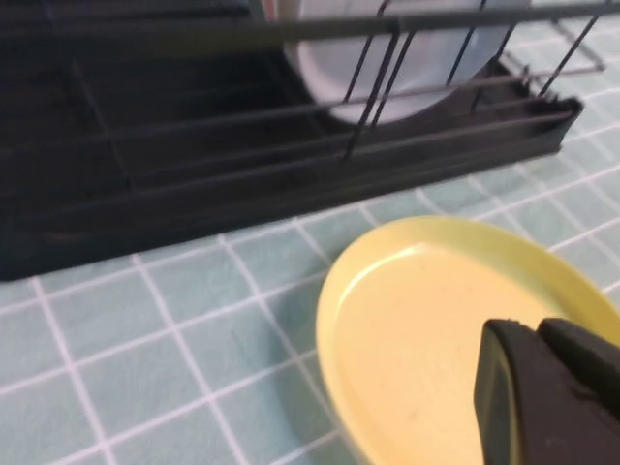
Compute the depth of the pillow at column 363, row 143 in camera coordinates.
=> No pillow in view.
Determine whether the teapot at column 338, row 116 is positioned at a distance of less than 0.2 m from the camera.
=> Not in this picture.
Please verify whether the lens is less than 0.2 m from the rack at column 146, row 185.
=> Nope.
How far into the scene is the spot at pixel column 509, row 434, counting from the camera?
=> Roughly 0.071 m.
